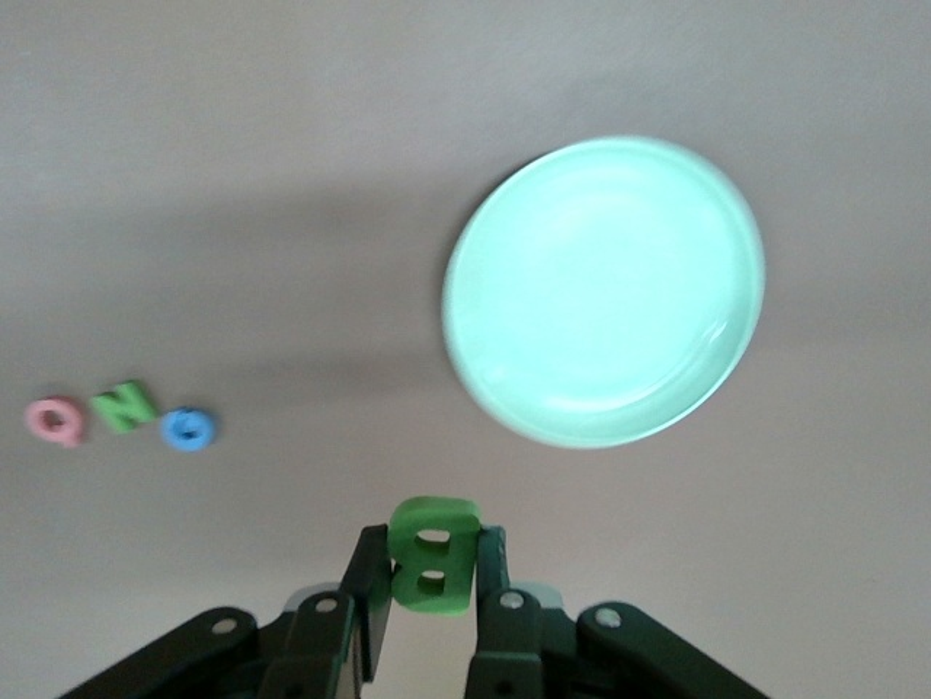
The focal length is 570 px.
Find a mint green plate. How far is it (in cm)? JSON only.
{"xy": [602, 291], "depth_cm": 37.2}
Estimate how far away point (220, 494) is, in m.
0.418
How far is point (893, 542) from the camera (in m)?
0.454
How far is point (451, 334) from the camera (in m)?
0.354
